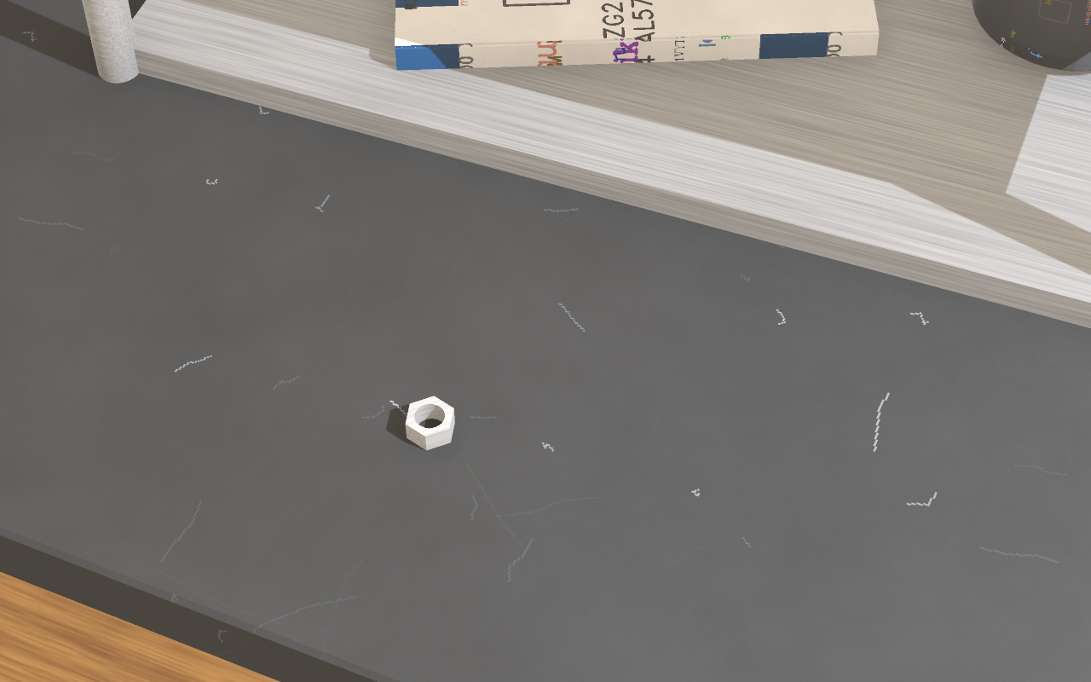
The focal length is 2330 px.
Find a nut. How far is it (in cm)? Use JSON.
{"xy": [426, 413], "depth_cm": 83.9}
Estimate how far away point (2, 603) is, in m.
1.711
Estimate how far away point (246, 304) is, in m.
0.878
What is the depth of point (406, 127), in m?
0.923
